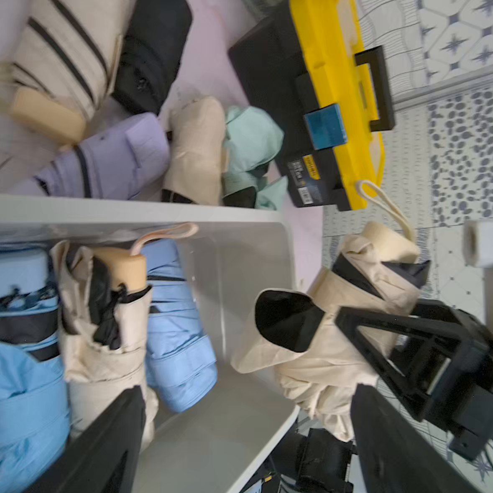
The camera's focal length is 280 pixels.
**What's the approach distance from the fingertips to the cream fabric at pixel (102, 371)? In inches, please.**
3.3in

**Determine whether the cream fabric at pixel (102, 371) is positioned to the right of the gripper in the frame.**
nope

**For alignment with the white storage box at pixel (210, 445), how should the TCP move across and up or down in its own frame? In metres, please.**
left: 0.035m, down: 0.188m

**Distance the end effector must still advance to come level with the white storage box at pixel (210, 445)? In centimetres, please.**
9.4cm

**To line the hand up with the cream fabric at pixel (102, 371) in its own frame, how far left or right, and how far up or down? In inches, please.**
left: 4.3in, down: 3.3in

